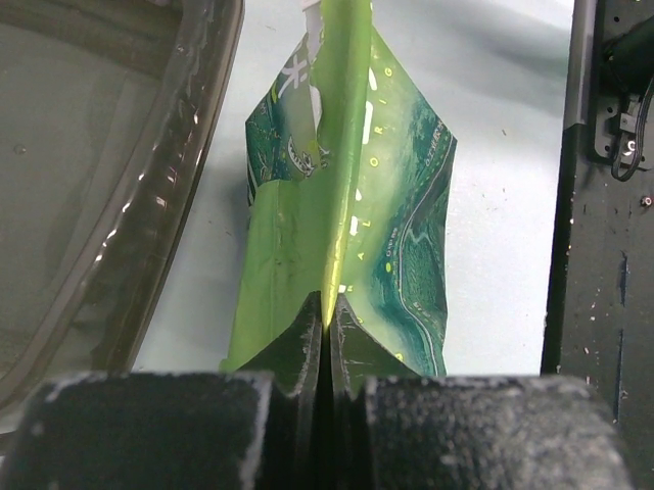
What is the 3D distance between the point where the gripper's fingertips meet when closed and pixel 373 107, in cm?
8.5

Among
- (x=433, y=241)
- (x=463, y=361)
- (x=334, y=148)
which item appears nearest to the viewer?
(x=334, y=148)

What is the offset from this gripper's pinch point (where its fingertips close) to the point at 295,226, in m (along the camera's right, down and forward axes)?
(-0.012, -0.027, 0.015)

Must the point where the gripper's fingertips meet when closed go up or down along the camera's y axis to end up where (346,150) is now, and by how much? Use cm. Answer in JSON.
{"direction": "up", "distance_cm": 5.2}

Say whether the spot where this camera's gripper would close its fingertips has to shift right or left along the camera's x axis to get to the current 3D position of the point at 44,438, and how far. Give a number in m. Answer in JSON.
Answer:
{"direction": "left", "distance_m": 0.021}

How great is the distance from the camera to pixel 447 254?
0.345 metres

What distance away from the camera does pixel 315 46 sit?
0.524 feet

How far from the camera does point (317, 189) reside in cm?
15.3

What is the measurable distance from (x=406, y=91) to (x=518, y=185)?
0.747 ft

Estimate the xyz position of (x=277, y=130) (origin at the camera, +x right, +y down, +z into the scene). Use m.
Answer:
(-0.025, -0.055, 0.187)

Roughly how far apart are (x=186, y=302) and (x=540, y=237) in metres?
0.313

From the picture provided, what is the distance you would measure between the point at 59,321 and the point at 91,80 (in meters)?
0.204

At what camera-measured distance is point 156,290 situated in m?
0.244

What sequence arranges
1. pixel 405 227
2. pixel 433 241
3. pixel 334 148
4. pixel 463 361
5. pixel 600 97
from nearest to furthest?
pixel 334 148 < pixel 405 227 < pixel 433 241 < pixel 463 361 < pixel 600 97

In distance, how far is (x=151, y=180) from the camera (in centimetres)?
22.6

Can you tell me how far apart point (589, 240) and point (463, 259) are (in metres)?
0.131

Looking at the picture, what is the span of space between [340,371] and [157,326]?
9.89 inches

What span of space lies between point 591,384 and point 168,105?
40.5 centimetres

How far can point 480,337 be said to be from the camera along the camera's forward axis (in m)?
0.342

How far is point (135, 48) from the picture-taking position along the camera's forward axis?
309mm

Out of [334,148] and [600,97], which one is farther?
[600,97]

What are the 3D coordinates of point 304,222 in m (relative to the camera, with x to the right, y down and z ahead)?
(-0.011, -0.010, 0.159)

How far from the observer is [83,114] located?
0.296 meters

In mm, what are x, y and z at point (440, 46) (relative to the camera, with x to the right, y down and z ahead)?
(103, -189, 371)

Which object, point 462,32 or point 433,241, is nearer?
point 433,241

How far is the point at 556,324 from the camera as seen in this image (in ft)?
1.181

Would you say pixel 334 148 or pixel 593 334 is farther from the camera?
pixel 593 334
